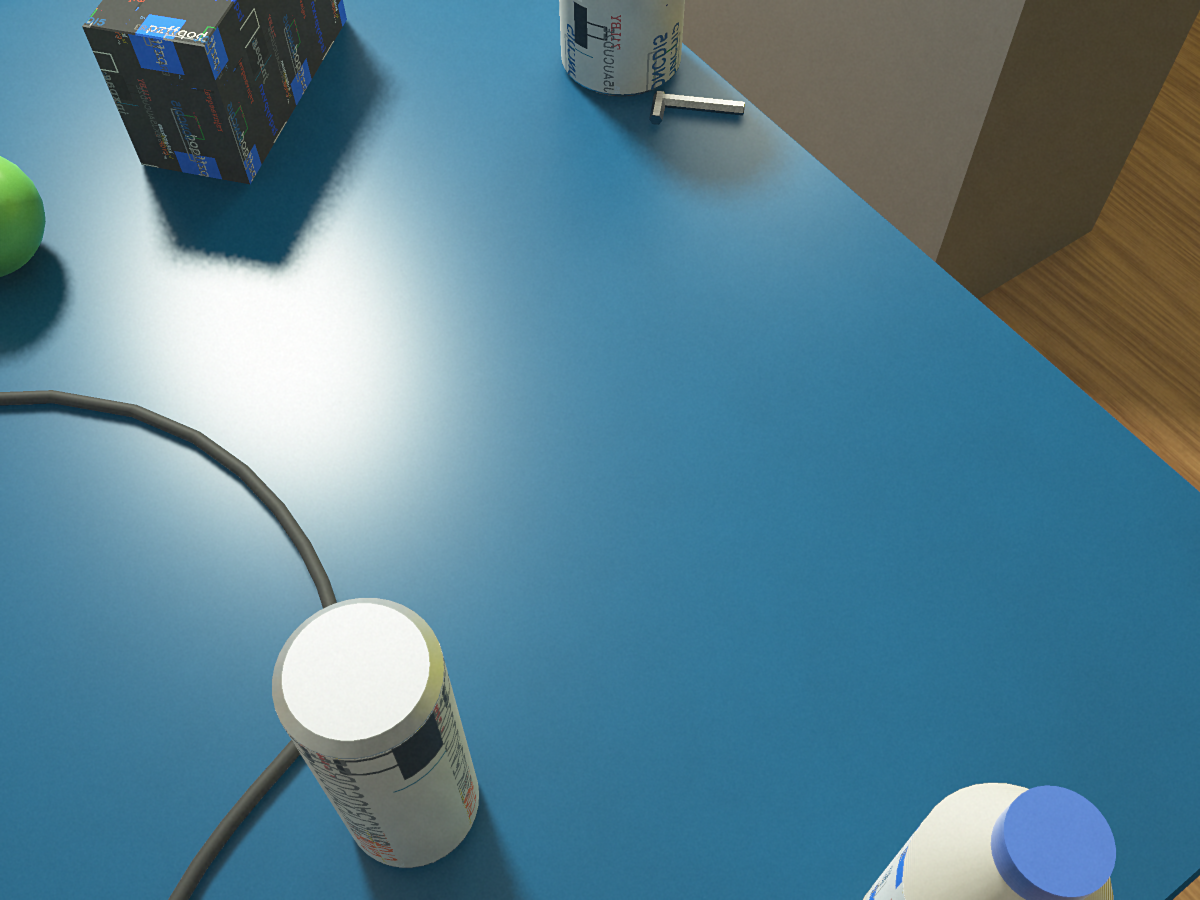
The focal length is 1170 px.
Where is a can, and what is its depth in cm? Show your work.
Position in the image: (379, 728)
Edges: (301, 755), (458, 712)
Apparent span = √((458 - 301)² + (755 - 712)²) = 163 px
Physical span ≈ 5.2 cm
Depth = focal length × physical span / apparent span = 1170 × 5.2 / 163 = 37.3 cm
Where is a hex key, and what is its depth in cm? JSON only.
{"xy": [691, 104], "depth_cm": 69.7}
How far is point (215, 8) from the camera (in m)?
0.604
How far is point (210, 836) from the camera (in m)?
0.458
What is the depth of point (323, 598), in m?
0.514
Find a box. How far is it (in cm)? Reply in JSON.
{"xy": [210, 75], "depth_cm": 60.3}
